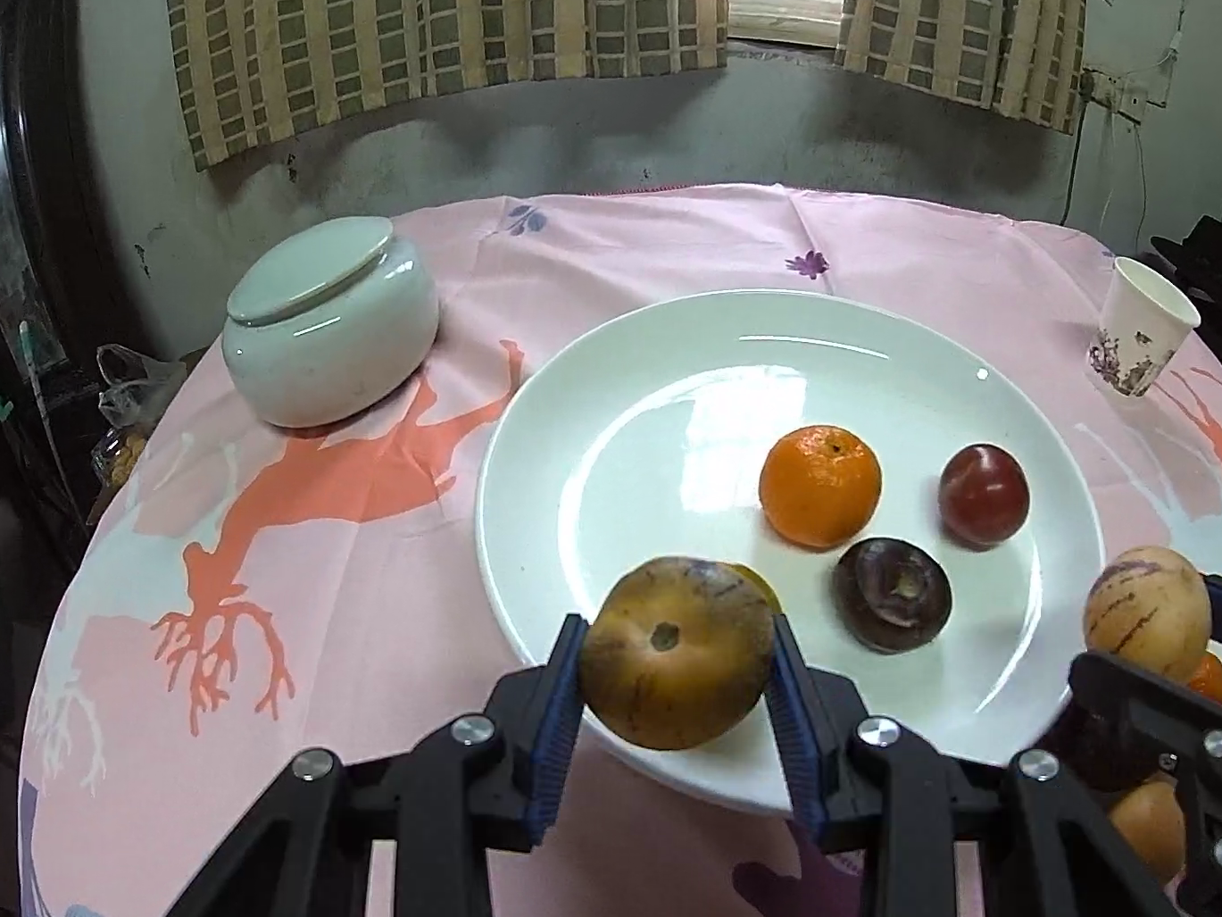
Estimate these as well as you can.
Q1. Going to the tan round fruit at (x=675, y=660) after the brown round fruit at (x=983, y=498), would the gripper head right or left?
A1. left

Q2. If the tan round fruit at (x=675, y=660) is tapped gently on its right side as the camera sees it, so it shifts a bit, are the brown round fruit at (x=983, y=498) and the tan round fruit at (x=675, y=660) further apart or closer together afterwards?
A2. further apart

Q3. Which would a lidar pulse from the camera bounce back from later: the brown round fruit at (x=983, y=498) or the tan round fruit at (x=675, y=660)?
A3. the brown round fruit

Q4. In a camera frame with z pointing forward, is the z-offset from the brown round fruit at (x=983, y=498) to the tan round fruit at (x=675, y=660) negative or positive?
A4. negative

